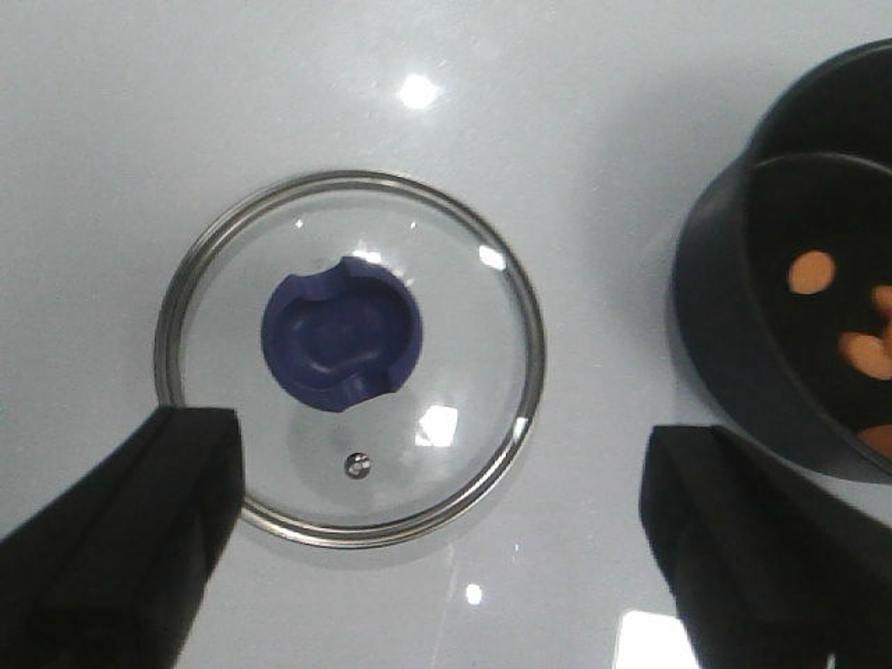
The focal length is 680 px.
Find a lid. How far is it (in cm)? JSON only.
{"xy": [351, 310], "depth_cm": 26.9}
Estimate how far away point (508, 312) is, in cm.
32.2
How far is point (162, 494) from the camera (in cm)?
8.1
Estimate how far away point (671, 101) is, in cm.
34.8
